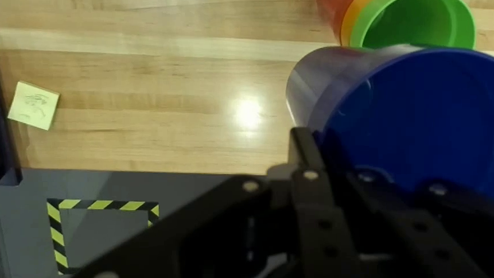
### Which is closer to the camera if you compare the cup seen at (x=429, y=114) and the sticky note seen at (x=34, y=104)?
cup

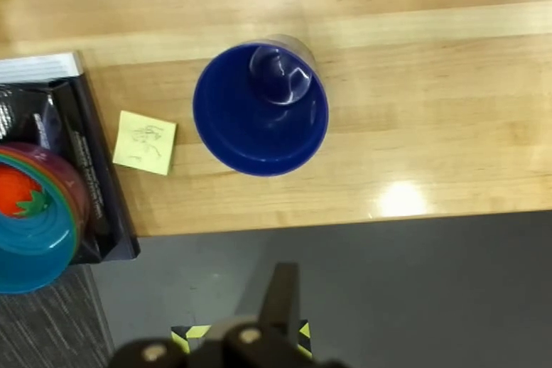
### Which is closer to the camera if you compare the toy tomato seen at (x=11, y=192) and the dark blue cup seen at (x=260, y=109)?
toy tomato

